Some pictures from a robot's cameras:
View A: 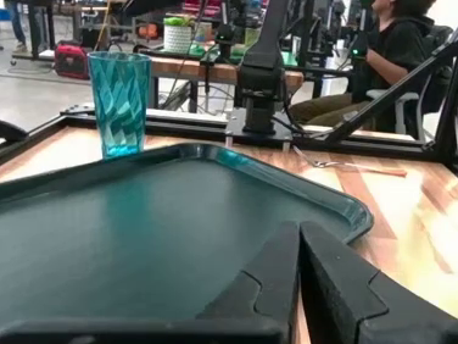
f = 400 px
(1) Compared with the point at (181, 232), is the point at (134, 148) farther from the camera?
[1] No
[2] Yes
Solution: [2]
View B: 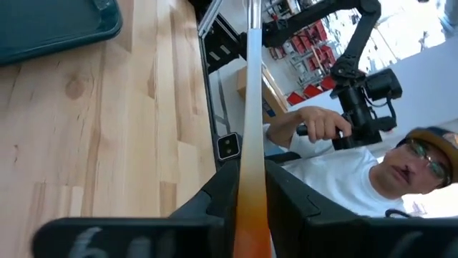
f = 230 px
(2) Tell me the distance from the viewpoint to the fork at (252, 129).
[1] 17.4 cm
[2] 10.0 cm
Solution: [2]
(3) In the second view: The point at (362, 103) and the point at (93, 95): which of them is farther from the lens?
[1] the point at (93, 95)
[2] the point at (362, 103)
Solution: [2]
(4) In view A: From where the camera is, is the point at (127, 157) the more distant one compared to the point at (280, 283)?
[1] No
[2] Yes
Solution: [2]
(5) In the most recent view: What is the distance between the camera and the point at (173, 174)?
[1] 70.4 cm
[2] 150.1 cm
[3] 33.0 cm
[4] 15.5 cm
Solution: [3]
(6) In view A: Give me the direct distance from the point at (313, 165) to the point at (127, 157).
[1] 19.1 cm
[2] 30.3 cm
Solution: [2]
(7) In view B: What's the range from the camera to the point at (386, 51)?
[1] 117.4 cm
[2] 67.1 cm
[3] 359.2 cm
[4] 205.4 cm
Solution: [3]
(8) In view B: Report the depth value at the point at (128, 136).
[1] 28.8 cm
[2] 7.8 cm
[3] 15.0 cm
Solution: [1]
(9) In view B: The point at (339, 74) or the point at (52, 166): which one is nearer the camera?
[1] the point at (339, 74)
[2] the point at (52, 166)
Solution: [2]
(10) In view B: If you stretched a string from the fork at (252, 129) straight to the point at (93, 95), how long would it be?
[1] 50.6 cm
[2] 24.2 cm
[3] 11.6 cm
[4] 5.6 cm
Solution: [2]
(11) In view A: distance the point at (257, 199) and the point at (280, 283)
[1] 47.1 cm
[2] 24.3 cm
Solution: [1]
